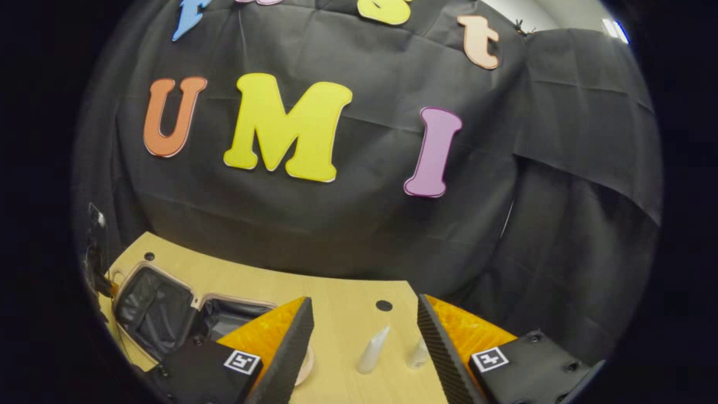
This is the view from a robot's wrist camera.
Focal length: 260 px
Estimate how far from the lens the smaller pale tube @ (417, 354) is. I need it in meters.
Close to 0.468 meters.
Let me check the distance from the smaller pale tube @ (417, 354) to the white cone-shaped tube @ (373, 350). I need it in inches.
About 5.4 inches, straight-line.
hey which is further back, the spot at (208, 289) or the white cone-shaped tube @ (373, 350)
That's the spot at (208, 289).
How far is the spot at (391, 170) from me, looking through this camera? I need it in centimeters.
About 74.6 centimeters from the camera.
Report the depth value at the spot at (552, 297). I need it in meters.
Its depth is about 0.696 meters.
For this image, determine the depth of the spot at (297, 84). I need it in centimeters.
About 66.1 centimeters.
